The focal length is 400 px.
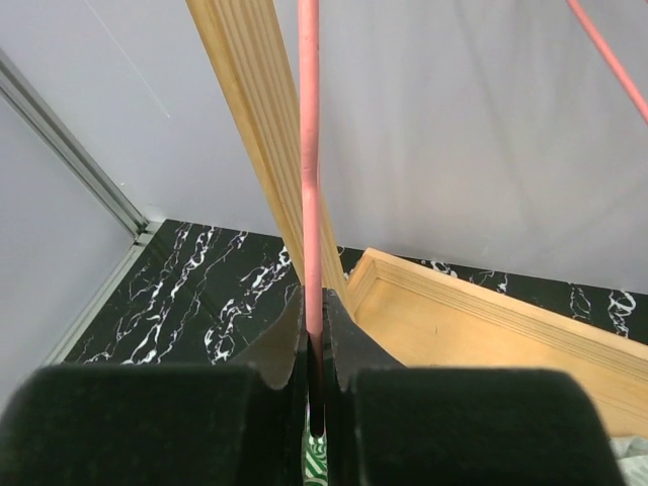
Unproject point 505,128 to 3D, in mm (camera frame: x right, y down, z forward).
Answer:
(168, -110, 365)

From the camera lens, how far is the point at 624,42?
280mm

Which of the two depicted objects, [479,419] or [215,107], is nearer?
[479,419]

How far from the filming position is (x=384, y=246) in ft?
1.908

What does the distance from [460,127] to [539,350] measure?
27.3 centimetres

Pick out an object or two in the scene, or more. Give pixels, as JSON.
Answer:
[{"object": "thin pink hanger", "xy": [309, 152]}]

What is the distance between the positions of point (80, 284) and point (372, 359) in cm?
75.5

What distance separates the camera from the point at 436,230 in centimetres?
51.5

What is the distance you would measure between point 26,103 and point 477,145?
606mm

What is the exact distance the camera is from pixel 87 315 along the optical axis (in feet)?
2.126

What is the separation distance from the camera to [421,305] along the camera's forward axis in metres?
0.520

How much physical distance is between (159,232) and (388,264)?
1.456ft

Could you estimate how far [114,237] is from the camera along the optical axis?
29.20 inches

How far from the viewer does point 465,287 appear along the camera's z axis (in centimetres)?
47.2

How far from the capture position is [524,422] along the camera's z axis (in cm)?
3.2

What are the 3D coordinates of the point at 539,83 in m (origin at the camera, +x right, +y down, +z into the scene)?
(0.176, -0.135, 0.322)

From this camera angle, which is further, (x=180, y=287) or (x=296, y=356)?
(x=180, y=287)

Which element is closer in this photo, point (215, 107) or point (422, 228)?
point (215, 107)
